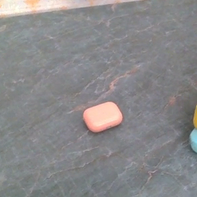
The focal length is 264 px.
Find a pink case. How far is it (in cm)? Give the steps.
Pixel: (103, 116)
Endpoints: (85, 123), (120, 110)
Apparent span = sqrt((120 - 85)^2 + (123 - 110)^2) = 37 px
Actual span ≈ 6.1 cm
Depth = focal length * actual span / apparent span = 264 * 6.1 / 37 = 43.5 cm
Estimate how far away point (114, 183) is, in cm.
37.0
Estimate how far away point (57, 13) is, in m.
0.62
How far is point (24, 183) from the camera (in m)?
0.36
